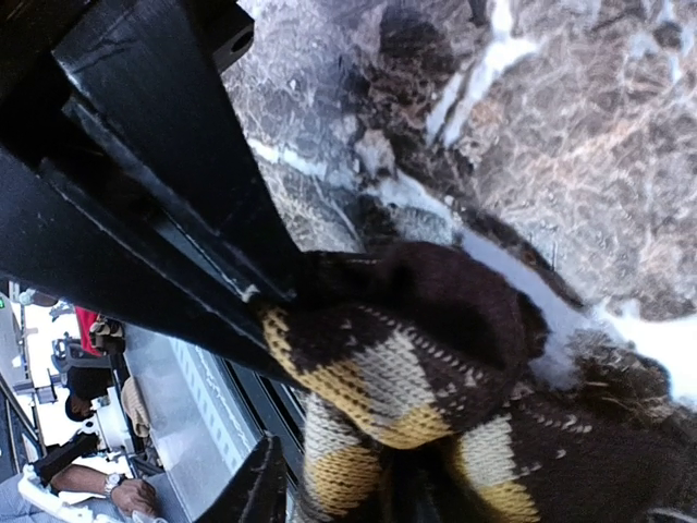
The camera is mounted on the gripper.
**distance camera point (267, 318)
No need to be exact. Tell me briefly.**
The depth is 64 millimetres.

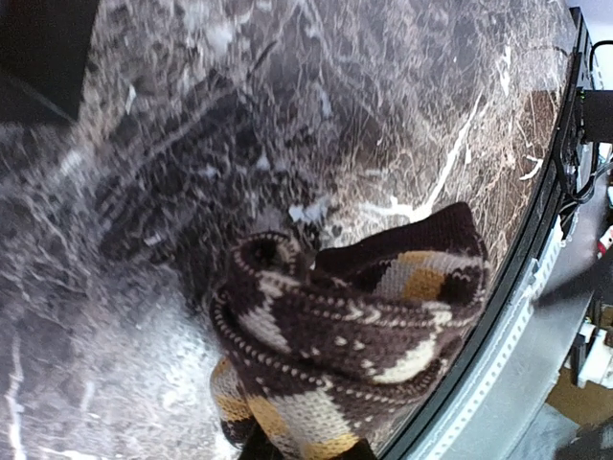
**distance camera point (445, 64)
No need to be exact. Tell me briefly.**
The depth is 161 millimetres.

